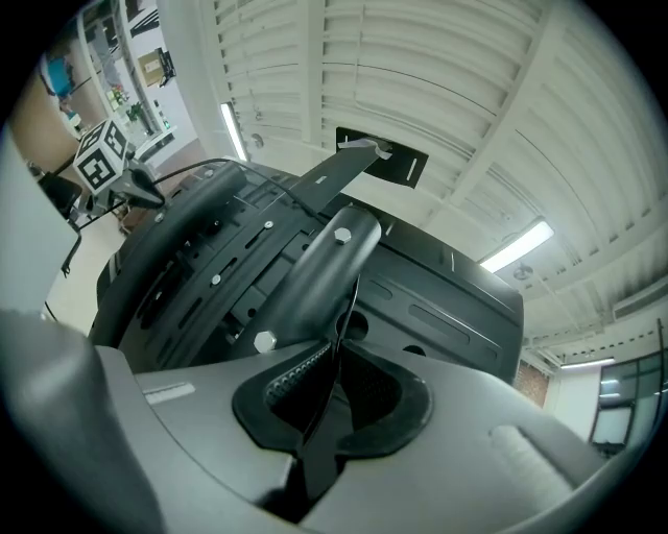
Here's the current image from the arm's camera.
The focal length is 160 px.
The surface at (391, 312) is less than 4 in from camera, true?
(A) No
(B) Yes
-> A
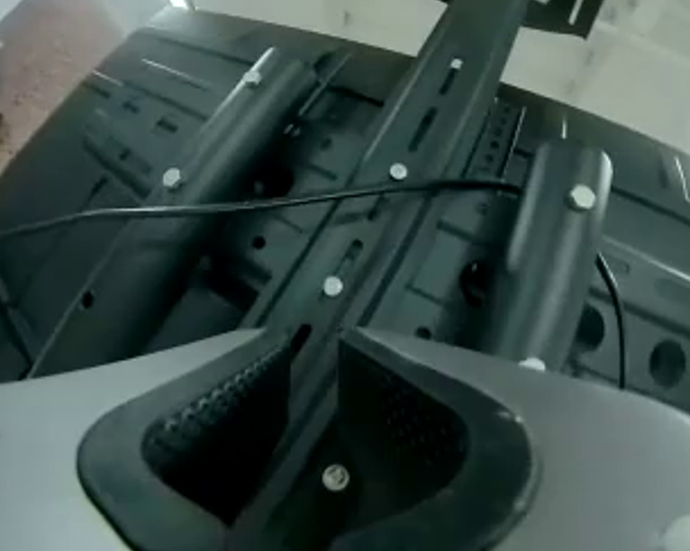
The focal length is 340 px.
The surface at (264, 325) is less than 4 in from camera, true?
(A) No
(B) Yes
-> A
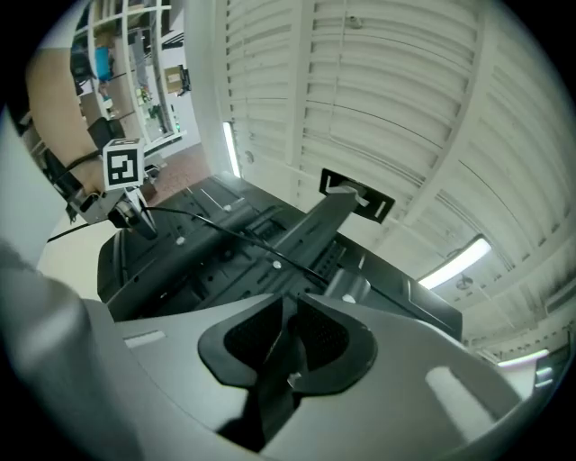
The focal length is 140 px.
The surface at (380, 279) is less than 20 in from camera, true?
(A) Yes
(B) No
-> A
